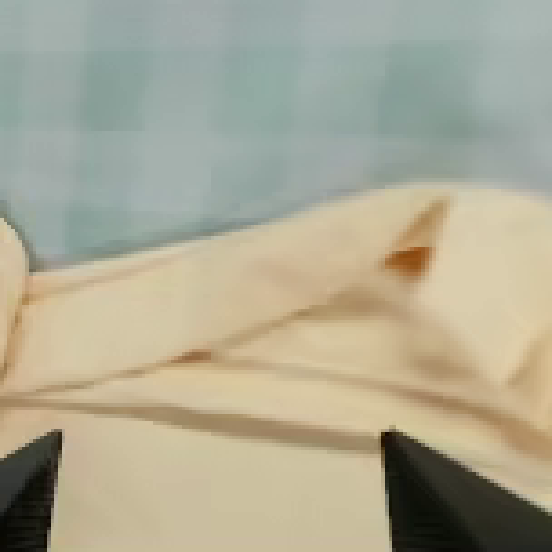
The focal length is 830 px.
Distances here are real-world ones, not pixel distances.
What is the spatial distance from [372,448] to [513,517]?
0.210 meters

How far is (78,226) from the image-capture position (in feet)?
1.381

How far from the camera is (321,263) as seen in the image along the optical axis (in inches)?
14.23

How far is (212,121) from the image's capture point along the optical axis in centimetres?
38.7

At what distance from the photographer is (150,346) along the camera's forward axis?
396mm

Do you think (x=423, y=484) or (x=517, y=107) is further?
(x=517, y=107)

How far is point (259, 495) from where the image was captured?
378mm

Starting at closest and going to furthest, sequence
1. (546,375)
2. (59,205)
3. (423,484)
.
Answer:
1. (423,484)
2. (546,375)
3. (59,205)

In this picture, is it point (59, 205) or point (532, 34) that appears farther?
point (59, 205)

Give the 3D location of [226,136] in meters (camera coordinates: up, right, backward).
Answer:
(0.064, -0.023, -0.383)

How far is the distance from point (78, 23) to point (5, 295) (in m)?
0.144

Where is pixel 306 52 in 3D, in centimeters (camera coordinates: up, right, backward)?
(9.7, 1.3, -36.7)

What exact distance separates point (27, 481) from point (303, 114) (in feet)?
0.794

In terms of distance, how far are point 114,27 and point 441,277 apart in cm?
20.3

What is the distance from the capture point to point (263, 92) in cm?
37.6

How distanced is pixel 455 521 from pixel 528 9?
236 mm

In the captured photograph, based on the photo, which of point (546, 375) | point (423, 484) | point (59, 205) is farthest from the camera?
point (59, 205)

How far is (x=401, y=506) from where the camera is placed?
18.4 cm

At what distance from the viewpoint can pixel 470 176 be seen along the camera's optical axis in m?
0.338

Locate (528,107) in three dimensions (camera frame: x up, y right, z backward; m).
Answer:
(0.065, 0.096, -0.329)

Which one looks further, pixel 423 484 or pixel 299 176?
pixel 299 176

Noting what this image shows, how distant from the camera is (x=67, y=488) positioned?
1.390ft

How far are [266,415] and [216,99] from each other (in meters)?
0.147
